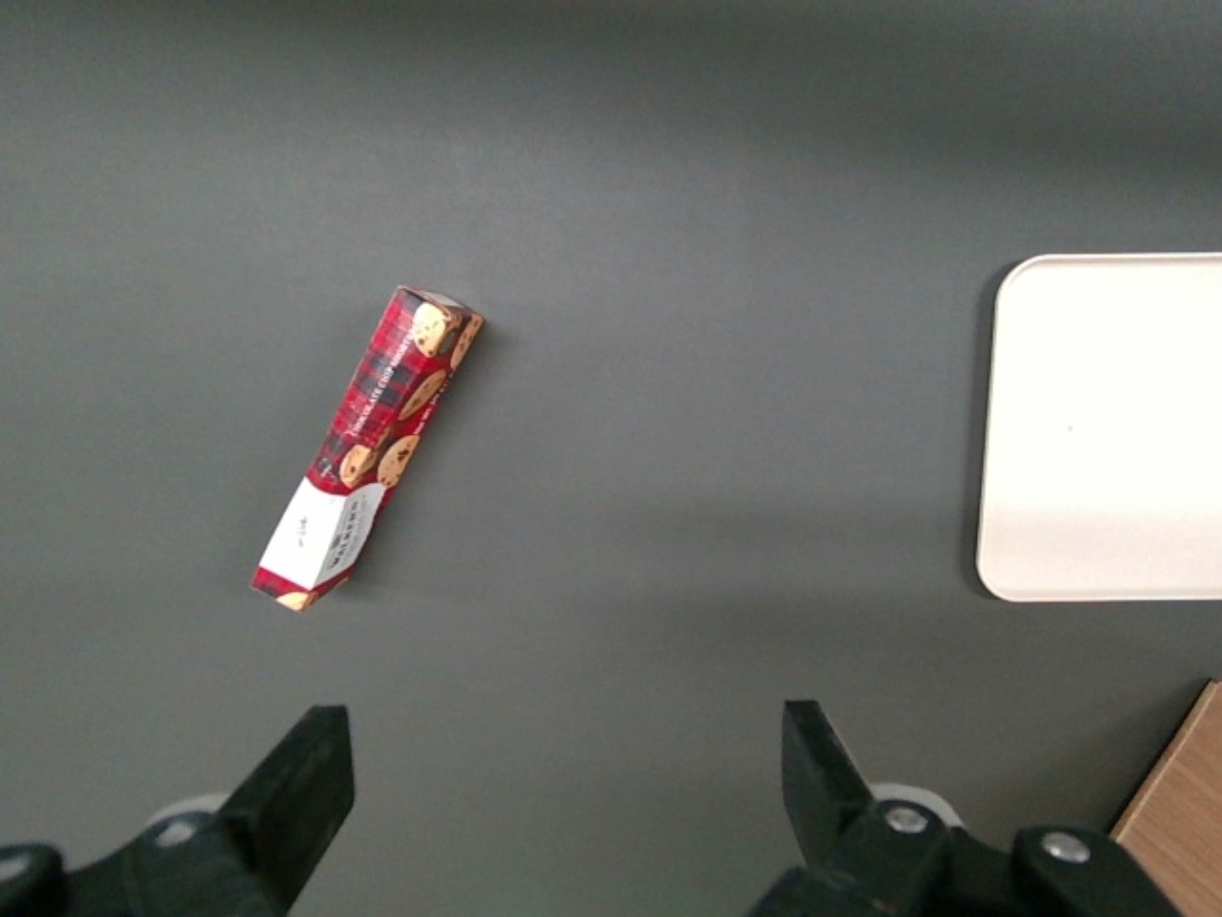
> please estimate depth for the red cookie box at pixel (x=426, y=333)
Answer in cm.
~44.4 centimetres
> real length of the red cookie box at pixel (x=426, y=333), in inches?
~8.8 inches
